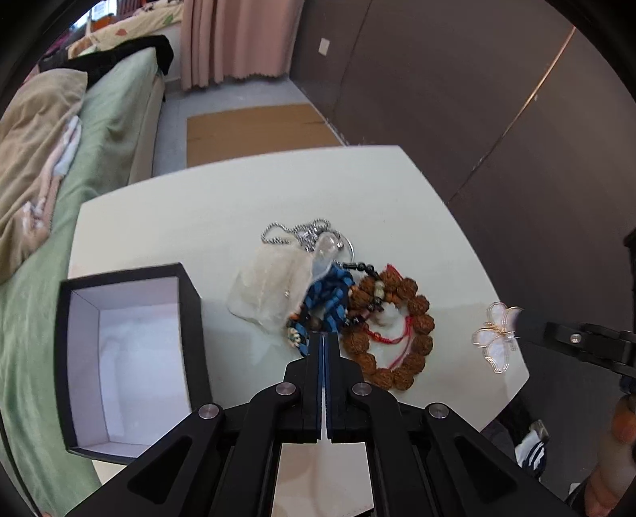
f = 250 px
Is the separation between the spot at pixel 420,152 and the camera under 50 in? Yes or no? yes
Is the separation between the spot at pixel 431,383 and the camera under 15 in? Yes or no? yes
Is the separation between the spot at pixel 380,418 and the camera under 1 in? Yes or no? no
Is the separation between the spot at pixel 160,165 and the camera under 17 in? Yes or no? no
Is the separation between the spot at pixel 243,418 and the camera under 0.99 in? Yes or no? no
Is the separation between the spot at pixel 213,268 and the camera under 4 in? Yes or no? no
